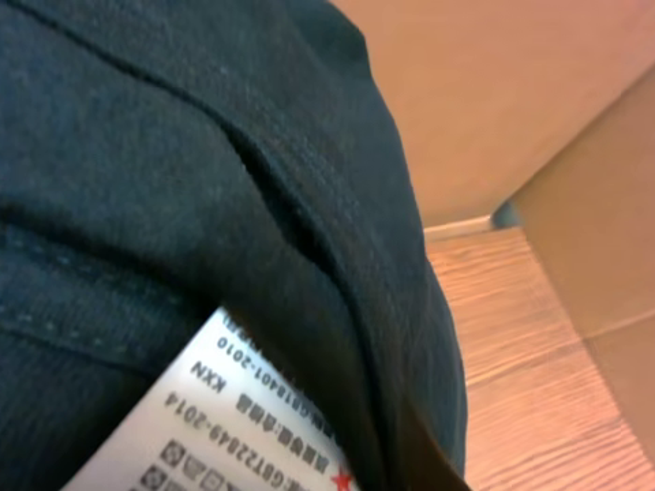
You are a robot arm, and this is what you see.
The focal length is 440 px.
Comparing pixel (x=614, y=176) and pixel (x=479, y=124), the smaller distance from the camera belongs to pixel (x=479, y=124).
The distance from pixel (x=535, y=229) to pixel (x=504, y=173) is 11.1 cm.
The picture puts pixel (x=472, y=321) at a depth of 48.4 cm.
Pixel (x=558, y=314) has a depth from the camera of 51.6 cm.
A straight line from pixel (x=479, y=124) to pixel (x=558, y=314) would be 28.0 cm long.
